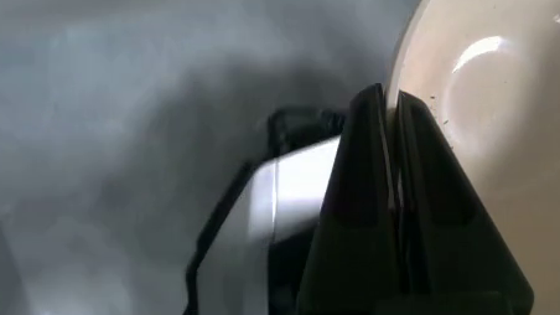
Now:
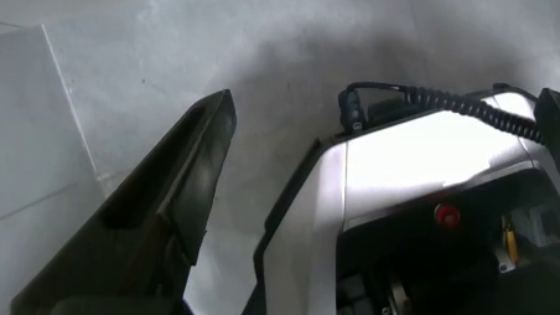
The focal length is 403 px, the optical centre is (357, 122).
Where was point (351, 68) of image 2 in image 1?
[273, 94]
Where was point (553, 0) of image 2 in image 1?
hidden
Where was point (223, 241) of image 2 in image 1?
[143, 270]
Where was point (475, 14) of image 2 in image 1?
[383, 46]
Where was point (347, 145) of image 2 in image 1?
[277, 165]
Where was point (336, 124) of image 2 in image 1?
[263, 147]
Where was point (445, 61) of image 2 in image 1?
[359, 87]
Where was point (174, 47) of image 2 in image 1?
[91, 74]
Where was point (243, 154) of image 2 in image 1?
[165, 180]
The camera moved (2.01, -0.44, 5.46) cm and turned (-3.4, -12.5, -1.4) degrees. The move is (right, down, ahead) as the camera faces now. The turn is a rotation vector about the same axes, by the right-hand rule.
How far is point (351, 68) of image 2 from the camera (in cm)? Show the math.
Match in image 1: (273, 94)
Lens distortion: small
With the camera's turn undone = (273, 94) rotated by (3.4, 12.5, 1.4) degrees = (363, 70)
Parallax in x = 363 - 351 = 12 px
Pixels from centre = 363 - 357 = 6 px
Depth = (focal length * move right - pixels from centre * move ahead) / parallax = (403 * 2.01 - 6 * 5.46) / 12 = (810.03 - 32.76) / 12 = 777.27 / 12 = 64.8 cm
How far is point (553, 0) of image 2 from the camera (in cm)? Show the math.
Match in image 1: hidden, so can't triangulate
Depth by eye ≈ 69.5 cm
